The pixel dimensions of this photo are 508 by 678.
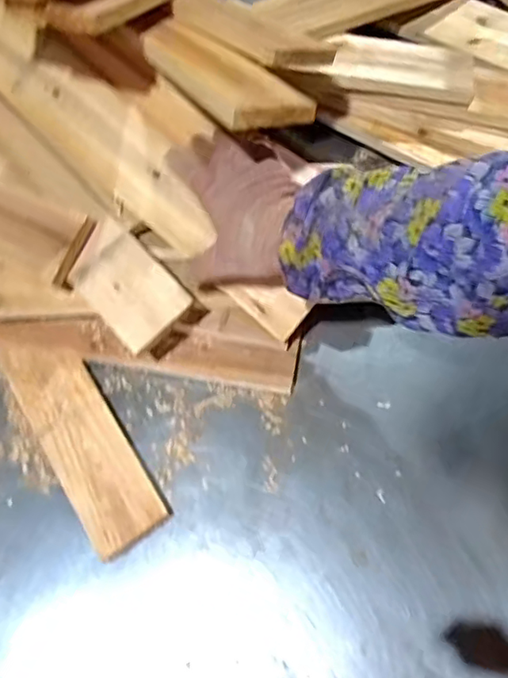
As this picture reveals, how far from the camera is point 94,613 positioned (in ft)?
1.74

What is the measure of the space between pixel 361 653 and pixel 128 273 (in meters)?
0.44

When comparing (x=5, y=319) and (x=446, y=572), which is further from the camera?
(x=5, y=319)

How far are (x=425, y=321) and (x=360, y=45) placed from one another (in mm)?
392

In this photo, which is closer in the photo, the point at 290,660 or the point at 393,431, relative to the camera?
the point at 290,660

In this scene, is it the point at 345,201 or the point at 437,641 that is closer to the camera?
the point at 345,201

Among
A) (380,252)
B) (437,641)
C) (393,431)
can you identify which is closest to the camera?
(380,252)

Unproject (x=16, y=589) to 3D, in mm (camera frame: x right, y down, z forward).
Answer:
(-237, 252, 542)

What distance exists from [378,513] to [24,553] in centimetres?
36.3

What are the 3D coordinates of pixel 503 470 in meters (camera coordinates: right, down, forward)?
(0.260, 0.139, 0.566)

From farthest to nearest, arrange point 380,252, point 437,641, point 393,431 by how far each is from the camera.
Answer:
point 393,431, point 437,641, point 380,252

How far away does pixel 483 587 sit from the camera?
20.56 inches

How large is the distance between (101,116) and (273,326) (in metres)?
0.27

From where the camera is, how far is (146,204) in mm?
606

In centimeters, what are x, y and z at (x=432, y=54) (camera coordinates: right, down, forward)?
(21.3, -33.1, 71.1)

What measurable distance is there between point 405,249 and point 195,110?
0.933ft

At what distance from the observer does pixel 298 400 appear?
2.013 feet

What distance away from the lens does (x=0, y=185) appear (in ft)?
2.01

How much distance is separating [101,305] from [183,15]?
1.058 ft

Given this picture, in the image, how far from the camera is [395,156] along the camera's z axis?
27.69 inches

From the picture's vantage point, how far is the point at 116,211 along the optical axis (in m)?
0.61

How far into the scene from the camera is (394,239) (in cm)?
43.0

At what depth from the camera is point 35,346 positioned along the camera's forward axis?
61.7 centimetres
